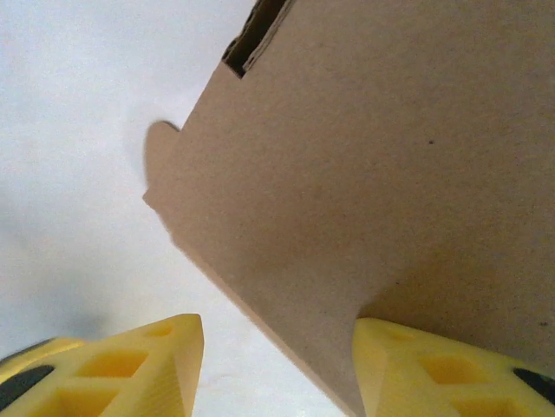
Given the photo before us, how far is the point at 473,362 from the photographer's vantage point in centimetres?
6.6

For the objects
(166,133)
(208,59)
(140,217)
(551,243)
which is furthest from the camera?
(140,217)

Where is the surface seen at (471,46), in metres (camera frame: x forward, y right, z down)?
(0.058, 0.033, -0.028)

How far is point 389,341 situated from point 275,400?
14.7cm

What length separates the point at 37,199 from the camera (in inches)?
8.56

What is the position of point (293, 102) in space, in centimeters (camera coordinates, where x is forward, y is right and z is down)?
(7.4, 0.4, -2.3)

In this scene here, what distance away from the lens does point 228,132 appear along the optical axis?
3.31 inches

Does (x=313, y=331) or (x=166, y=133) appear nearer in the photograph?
(x=313, y=331)

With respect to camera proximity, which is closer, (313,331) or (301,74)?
(301,74)

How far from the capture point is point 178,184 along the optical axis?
0.321 ft

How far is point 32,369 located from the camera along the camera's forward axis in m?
0.062

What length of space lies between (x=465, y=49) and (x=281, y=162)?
0.042m

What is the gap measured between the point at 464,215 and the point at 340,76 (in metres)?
0.037

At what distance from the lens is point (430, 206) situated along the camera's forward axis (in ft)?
0.227

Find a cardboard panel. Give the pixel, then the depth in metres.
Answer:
[373, 174], 0.072 metres

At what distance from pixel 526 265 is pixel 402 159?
3.2 centimetres

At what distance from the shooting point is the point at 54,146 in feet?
0.627

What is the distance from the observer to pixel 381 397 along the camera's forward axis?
0.244 feet
